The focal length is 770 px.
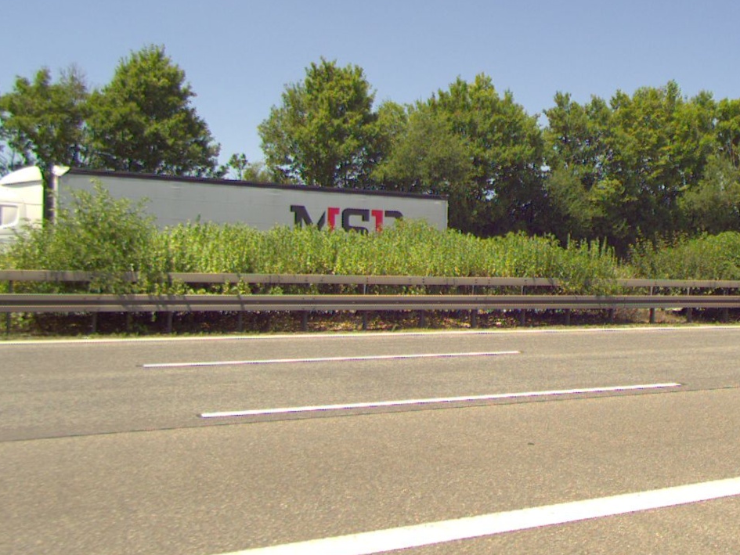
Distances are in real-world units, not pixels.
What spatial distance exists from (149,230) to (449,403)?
11.1 metres

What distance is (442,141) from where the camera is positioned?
39937 mm

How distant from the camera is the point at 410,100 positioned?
4131 cm

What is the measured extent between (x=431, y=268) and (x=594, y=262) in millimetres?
4268

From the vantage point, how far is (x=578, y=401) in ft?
26.5

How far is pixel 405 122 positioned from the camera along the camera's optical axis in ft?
135

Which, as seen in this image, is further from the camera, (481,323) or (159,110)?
(159,110)

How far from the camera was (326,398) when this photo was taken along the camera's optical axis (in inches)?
322

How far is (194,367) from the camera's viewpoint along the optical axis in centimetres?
1035

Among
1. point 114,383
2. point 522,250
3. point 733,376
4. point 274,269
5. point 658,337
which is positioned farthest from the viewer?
point 522,250

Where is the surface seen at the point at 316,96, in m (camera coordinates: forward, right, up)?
(41.40, -2.72, 9.18)

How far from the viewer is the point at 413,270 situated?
56.7 feet

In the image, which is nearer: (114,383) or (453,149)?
(114,383)

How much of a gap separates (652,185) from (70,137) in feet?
112

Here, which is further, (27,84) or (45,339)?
(27,84)

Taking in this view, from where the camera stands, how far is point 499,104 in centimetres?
4414

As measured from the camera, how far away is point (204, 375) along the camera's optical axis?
9737mm

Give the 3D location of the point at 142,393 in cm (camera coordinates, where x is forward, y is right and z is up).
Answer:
(853, -235, -116)

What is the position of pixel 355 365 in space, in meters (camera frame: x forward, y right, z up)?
(10.61, -0.18, -1.14)

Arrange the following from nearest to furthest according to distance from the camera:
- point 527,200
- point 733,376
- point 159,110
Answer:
point 733,376
point 159,110
point 527,200

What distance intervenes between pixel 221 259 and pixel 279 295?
1336 mm

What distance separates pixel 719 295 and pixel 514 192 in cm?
3084

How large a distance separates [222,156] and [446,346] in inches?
1240
